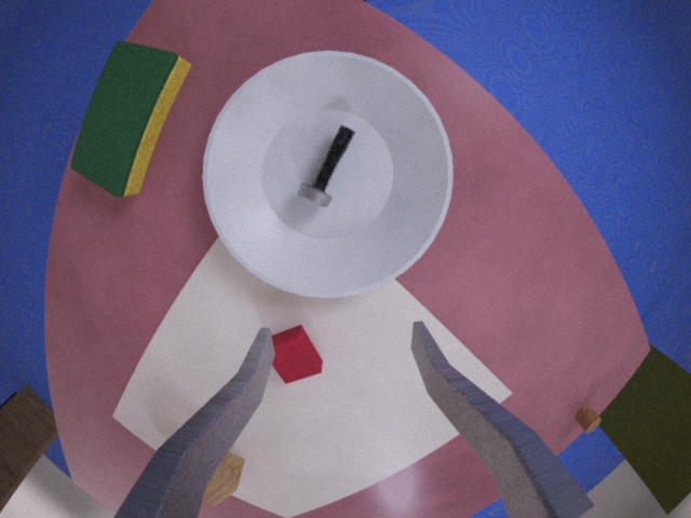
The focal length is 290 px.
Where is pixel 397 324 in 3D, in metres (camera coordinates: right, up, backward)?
(0.037, -0.046, -0.195)

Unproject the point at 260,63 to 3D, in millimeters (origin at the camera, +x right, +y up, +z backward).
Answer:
(-53, 123, -145)

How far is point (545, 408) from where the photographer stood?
0.777 feet

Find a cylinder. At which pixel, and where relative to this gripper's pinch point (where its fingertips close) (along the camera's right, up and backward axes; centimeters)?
[587,419], offset (30.9, -16.9, -10.9)

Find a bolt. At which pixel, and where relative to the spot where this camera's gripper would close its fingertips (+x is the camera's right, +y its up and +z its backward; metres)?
[327, 168], offset (-0.008, 0.084, -0.031)

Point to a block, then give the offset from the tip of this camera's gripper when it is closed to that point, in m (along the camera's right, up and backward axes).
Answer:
[295, 355], offset (-0.032, -0.030, -0.064)

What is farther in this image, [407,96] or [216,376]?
[216,376]

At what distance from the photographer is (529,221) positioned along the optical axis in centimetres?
17.7

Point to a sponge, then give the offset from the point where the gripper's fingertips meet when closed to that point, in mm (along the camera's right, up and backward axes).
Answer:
(126, 116), offset (-137, 125, -9)

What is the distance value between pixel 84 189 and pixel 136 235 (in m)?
0.072

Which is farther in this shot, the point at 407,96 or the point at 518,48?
the point at 518,48

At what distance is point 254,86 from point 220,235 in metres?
0.087

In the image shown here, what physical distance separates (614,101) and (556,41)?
37.6 cm

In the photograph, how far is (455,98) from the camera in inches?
6.04

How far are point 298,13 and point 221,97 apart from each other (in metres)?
0.076

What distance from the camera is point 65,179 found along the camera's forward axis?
156mm

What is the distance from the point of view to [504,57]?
655 mm

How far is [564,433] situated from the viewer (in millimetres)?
259

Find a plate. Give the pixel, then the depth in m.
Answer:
(366, 187), 0.164 m

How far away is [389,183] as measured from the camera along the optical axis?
0.164 meters

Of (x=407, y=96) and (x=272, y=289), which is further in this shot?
(x=272, y=289)

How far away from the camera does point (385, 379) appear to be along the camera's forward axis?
0.209 meters
